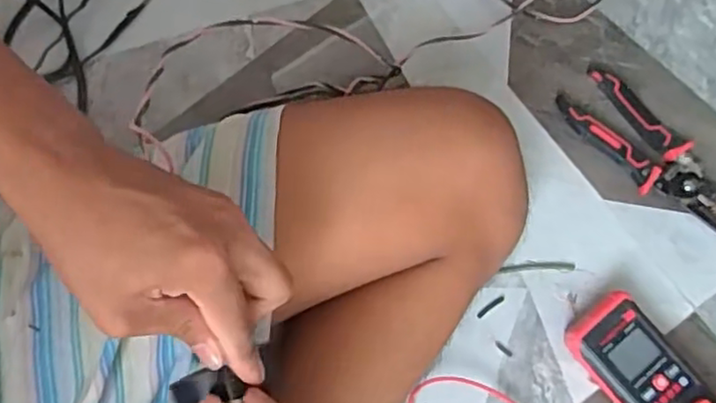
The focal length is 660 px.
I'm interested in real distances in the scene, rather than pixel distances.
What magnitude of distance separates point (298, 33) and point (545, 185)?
24.4 cm

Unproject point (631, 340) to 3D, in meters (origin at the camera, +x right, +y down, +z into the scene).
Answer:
(0.200, 0.102, 0.472)

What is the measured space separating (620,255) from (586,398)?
11.7 cm

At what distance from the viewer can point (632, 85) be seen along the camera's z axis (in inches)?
22.30

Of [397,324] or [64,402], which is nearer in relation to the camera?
[64,402]

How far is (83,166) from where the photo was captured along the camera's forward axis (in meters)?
0.29

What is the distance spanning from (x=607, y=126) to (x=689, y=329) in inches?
6.86

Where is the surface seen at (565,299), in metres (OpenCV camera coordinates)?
(0.163, 0.077, 0.508)

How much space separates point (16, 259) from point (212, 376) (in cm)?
14.1

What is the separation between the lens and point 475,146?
0.39 m

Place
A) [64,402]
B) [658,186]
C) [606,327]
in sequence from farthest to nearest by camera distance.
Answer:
[658,186]
[606,327]
[64,402]

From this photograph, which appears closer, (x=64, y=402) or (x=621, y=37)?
(x=64, y=402)

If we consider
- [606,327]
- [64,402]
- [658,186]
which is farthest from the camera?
[658,186]

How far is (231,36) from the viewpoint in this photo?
575mm

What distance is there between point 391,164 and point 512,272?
18.6cm

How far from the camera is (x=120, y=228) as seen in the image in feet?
0.91

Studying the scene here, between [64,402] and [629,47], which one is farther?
[629,47]

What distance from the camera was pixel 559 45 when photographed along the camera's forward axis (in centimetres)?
57.7

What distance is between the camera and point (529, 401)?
0.48m

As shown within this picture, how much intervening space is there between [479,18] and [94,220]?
39.2 centimetres

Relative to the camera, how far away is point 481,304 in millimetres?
506

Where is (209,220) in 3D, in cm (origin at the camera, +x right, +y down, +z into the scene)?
(-6.4, 0.8, 28.5)

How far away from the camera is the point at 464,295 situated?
408 millimetres
